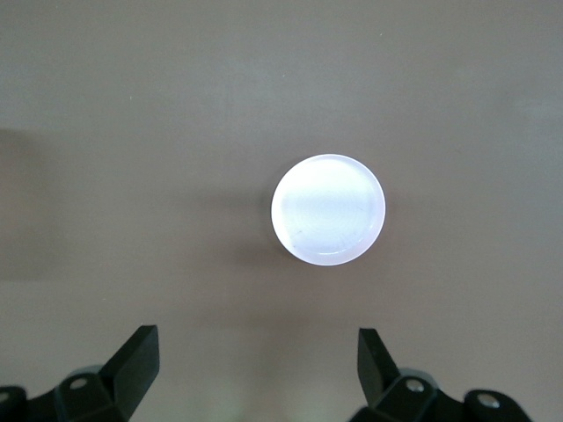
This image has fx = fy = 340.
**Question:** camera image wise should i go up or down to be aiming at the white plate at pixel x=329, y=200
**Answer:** up

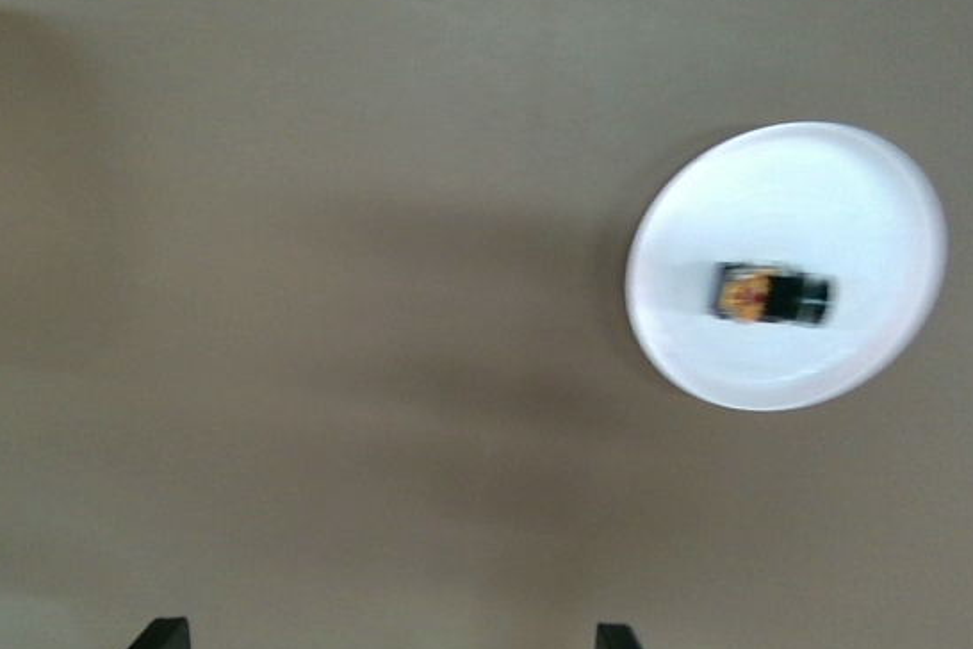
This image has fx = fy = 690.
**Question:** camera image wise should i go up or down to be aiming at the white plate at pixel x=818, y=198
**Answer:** up

